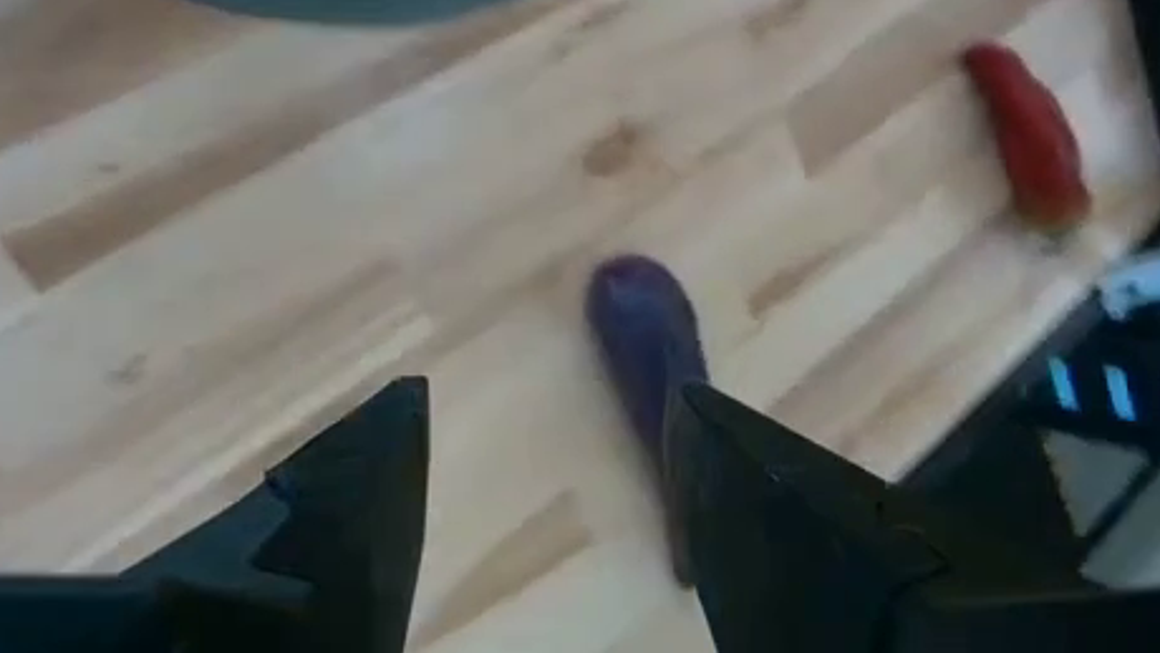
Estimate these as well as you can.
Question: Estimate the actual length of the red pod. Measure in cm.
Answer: approximately 11.6 cm

